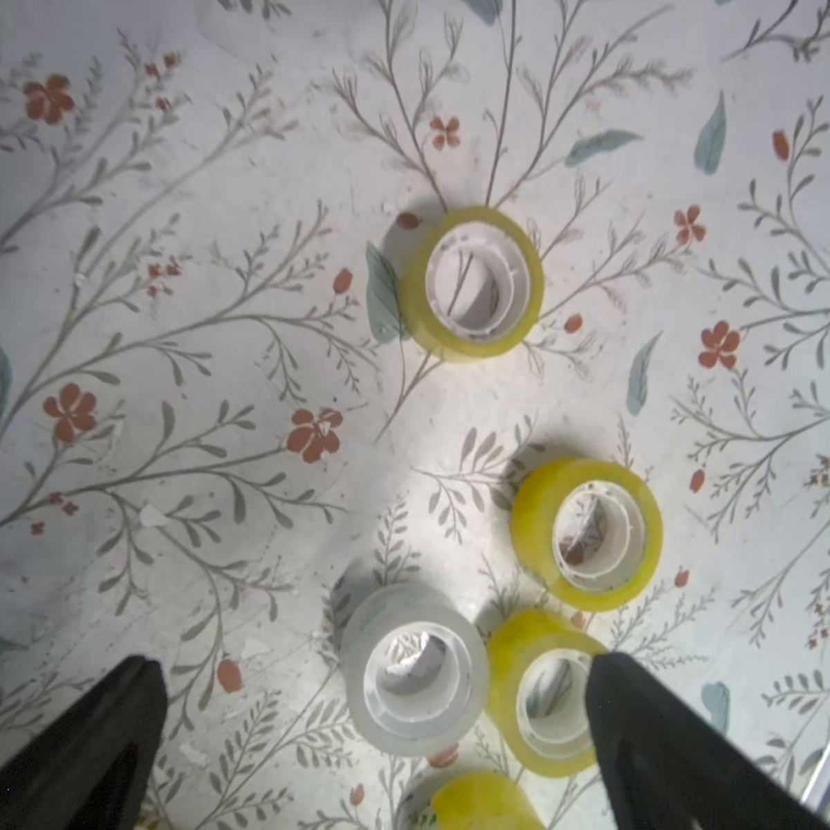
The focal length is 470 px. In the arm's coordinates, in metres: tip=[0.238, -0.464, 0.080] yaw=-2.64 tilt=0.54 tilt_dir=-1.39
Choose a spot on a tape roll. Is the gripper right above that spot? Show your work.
Tape roll: pixel (478, 240)
Spot straight below the gripper: (334, 578)
Gap right in the picture ~ 0.047 m
Gap up in the picture ~ 0.107 m
Picture right, in the arm's axes = (cos(yaw), sin(yaw)) = (cos(-2.64), sin(-2.64)) = (-0.877, -0.481)
Picture up, in the arm's axes = (-sin(yaw), cos(yaw)) = (0.481, -0.877)
Move = gap right * picture right + gap up * picture up = 0.047 * (-0.877, -0.481) + 0.107 * (0.481, -0.877) = (0.010, -0.116) m
New position = tip + move = (0.238, -0.464) + (0.010, -0.116) = (0.248, -0.580) m
Length of the move = sqrt(0.010**2 + (-0.116)**2) = 0.116 m
Lined up (within 0.02 m)? 0.116 >= 0.02, so no
